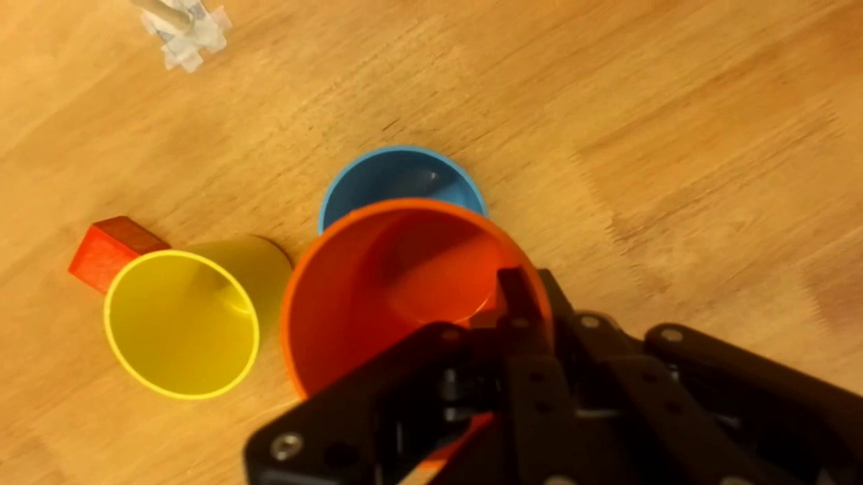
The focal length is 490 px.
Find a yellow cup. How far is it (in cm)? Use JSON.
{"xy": [193, 302], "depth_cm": 30.3}
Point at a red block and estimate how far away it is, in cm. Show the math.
Pixel: (118, 240)
Edge pixels: (95, 288), (138, 225)
Apparent size = √((138 - 95)² + (288 - 225)²) = 76 px
Real size ≈ 4.5 cm
Distance = focal length × real size / apparent size = 490 × 4.5 / 76 = 29.0 cm
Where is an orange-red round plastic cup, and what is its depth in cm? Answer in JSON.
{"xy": [396, 270], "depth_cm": 20.6}
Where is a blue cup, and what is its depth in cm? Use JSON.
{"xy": [375, 186], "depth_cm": 26.9}
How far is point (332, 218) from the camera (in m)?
0.234
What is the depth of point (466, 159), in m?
0.294
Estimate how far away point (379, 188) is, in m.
0.277
